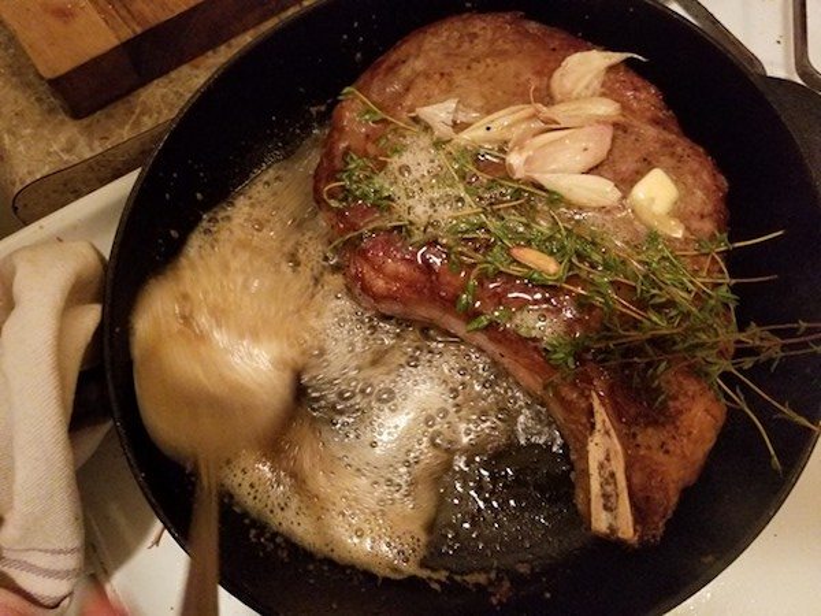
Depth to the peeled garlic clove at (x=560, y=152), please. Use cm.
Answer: About 56.1cm.
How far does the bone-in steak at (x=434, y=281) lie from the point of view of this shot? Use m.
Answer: The bone-in steak at (x=434, y=281) sits about 0.571m away.
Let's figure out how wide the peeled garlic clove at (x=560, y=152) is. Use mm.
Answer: Just about 18mm.
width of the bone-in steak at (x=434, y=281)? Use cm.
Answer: It measures about 14.5cm.
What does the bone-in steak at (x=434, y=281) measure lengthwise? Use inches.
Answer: My estimate is 8.7in.
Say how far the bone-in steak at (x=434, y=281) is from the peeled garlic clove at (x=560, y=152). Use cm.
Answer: Approximately 7.2cm.
